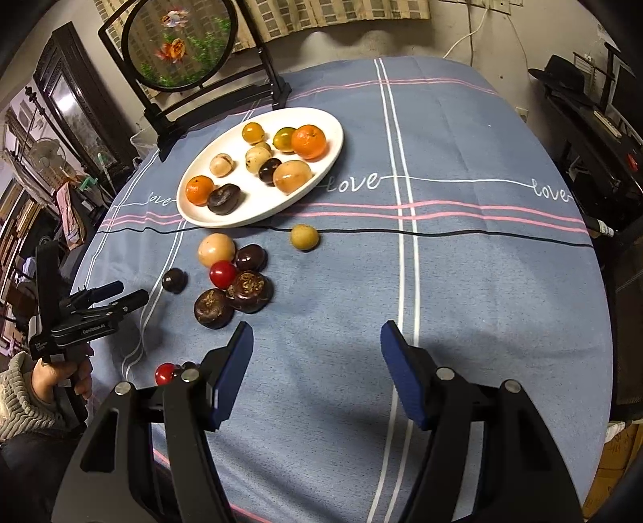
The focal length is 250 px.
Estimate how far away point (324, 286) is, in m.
0.222
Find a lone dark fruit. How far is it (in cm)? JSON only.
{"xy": [174, 280], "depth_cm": 26.6}
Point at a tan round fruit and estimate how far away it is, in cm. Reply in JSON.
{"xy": [216, 250], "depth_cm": 25.4}
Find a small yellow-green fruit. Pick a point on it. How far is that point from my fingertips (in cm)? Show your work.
Where the fingertips would meet: at (320, 330), depth ~ 12.9 cm
Small yellow-green fruit: at (304, 236), depth ~ 23.7 cm
Forward = object depth - fingertip depth = 23.7 - 12.9 = 10.8 cm
Right of the fingertips ~ -1.4 cm
Down from the fingertips ~ -6.1 cm
Straight-line distance = sqrt(forward**2 + right**2 + down**2) = sqrt(10.8**2 + (-1.4)**2 + (-6.1)**2) = 12.5 cm
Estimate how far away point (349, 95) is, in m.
0.376
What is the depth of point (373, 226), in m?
0.237
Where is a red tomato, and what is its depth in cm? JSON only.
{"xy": [222, 274], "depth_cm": 23.7}
